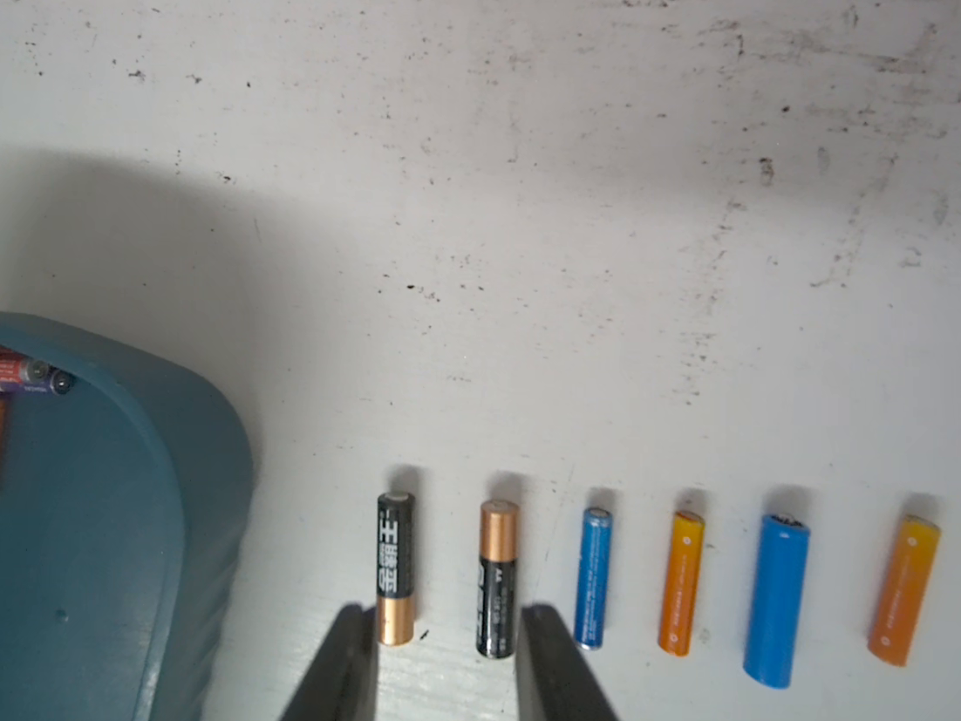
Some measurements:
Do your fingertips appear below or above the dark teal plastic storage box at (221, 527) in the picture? below
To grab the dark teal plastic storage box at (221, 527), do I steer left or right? left
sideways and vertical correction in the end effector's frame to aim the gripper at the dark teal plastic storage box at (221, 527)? left 0.071 m, down 0.061 m
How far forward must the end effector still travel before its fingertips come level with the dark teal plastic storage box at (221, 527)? 0.081 m
